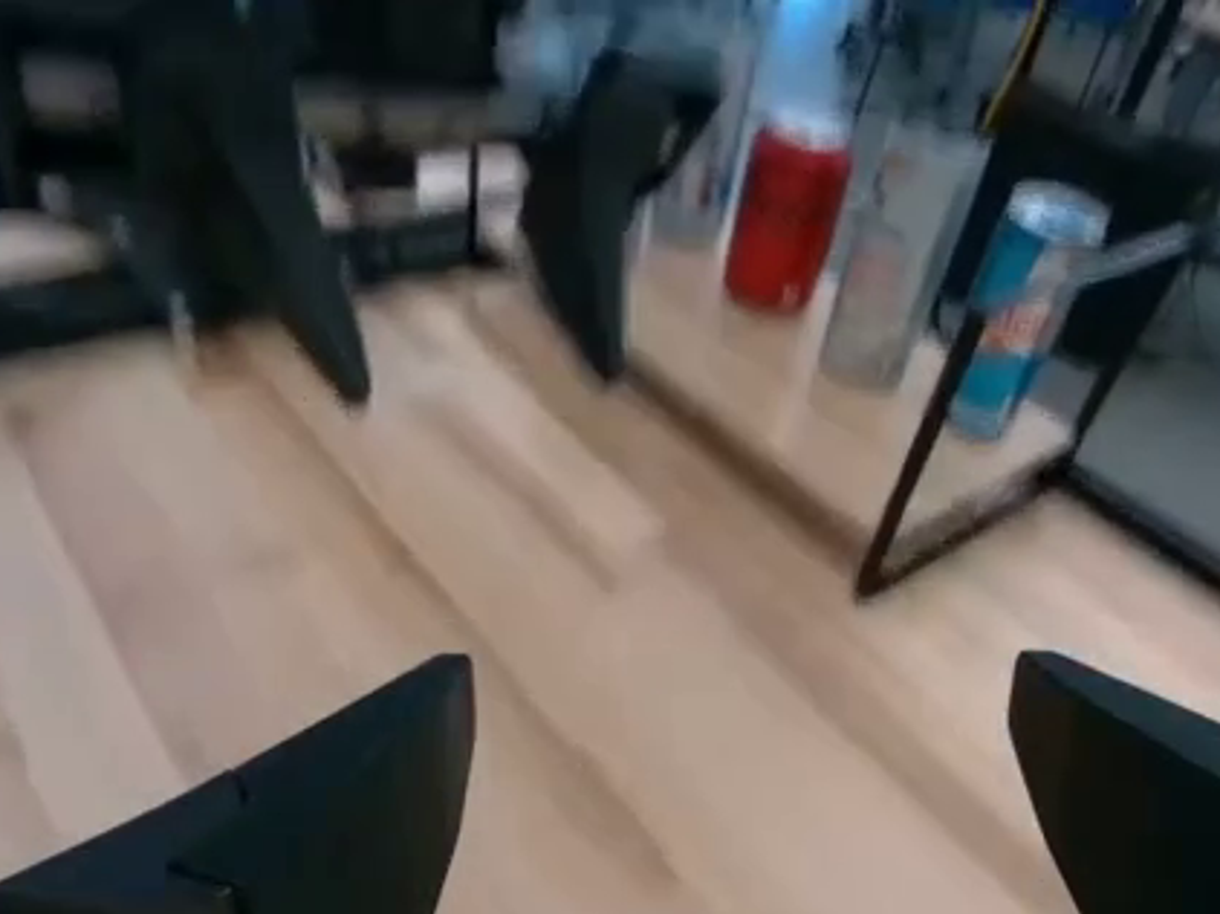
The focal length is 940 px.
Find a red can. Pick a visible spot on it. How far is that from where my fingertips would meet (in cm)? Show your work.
Where the fingertips would meet: pixel (755, 686), depth ≈ 10.9 cm
Red can: pixel (799, 169), depth ≈ 56.9 cm
Forward = object depth − fingertip depth = 56.9 − 10.9 = 46.0 cm
Right of the fingertips ≈ 7.2 cm
Down from the fingertips ≈ -23.6 cm
Distance = √(forward² + right² + down²) = √(46.0² + 7.2² + (-23.6)²) = 52.2 cm
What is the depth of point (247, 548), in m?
0.47
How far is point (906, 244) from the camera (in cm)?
53.0
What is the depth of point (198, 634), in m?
0.43
